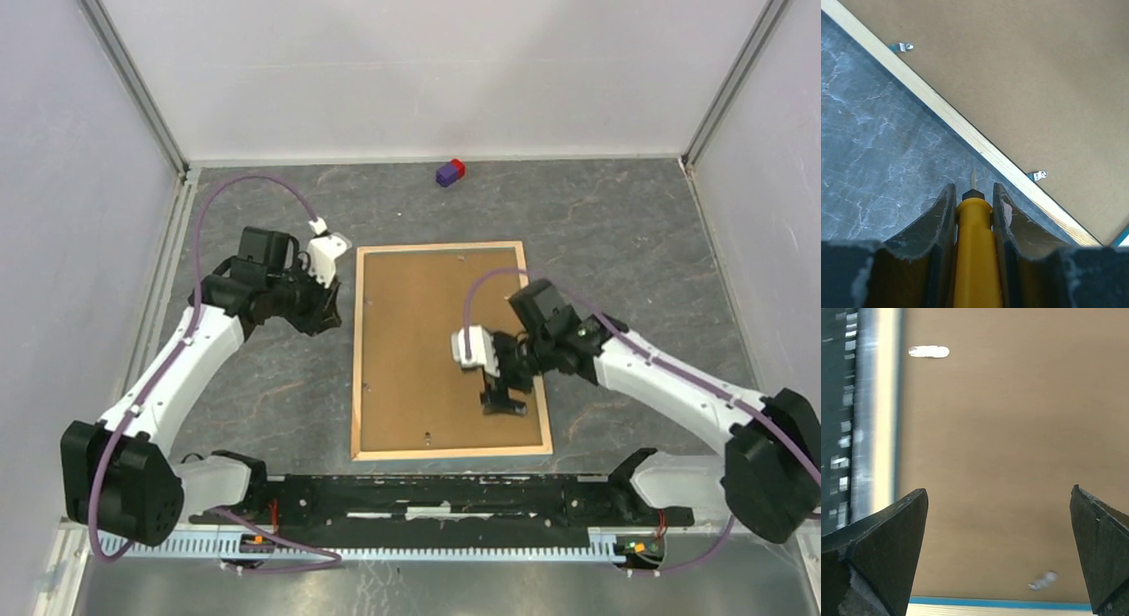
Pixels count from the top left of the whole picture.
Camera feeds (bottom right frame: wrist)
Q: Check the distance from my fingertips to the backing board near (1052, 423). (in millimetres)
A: Approximately 90 millimetres.
